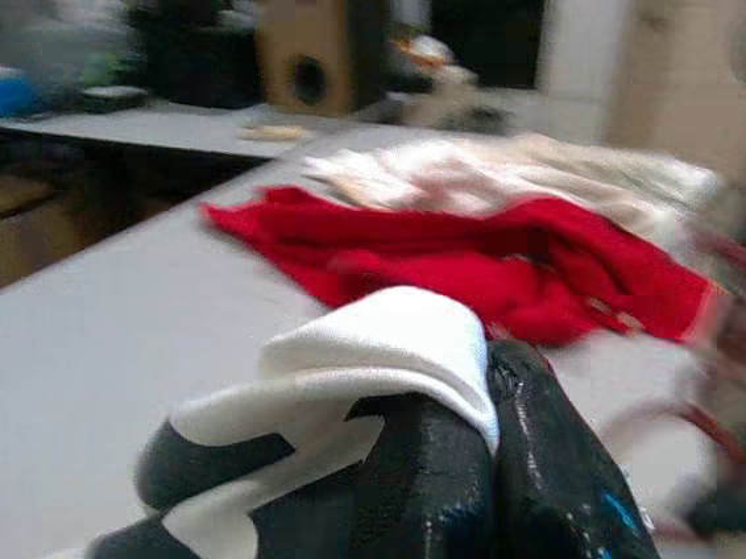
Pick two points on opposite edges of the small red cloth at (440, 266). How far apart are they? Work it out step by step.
Physical size: about 47.2 cm
Edges: (271, 260), (702, 277)
Apparent size = sqrt((702 - 271)^2 + (277 - 260)^2) = 431 px
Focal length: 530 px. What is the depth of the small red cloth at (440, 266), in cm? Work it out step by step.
Distance = focal length * physical size / apparent size = 530 * 47.2 / 431 = 58.0 cm
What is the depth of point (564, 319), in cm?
48.4
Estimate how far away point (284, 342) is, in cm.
8.8
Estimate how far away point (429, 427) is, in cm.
6.4
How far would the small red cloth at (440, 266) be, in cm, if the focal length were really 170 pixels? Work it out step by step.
Distance = focal length * physical size / apparent size = 170 * 47.2 / 431 = 18.6 cm
